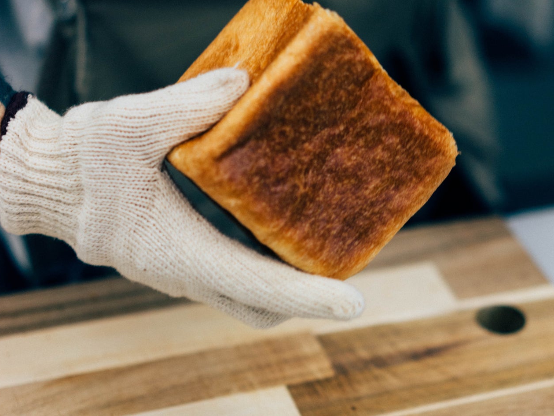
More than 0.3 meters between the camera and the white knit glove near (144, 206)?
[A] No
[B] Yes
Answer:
B
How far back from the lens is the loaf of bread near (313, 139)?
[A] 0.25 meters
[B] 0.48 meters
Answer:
B
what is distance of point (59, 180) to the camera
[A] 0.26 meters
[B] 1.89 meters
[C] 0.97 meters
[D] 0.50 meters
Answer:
D
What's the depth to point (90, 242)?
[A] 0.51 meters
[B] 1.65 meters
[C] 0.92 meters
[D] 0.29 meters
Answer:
A
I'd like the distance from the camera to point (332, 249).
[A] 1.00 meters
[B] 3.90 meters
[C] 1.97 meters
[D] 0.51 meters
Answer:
D
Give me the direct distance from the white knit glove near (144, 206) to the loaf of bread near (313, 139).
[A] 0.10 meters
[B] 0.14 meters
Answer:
A
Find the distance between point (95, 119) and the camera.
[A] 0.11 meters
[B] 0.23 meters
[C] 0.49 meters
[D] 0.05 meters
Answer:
C
